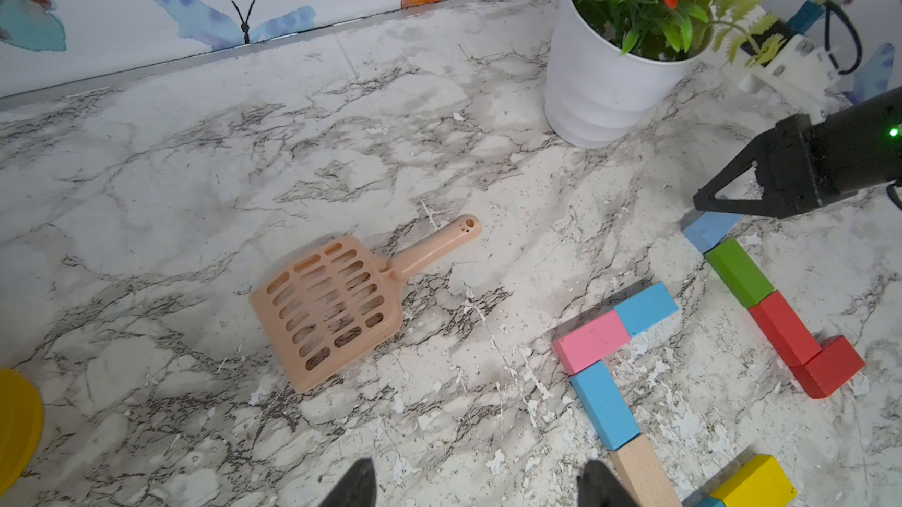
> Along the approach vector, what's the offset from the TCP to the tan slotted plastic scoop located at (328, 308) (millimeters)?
162 millimeters
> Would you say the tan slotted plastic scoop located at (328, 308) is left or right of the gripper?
Left
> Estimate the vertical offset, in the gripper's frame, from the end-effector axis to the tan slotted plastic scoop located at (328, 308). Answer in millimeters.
Down: 53 millimeters
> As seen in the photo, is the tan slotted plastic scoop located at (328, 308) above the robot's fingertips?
Yes
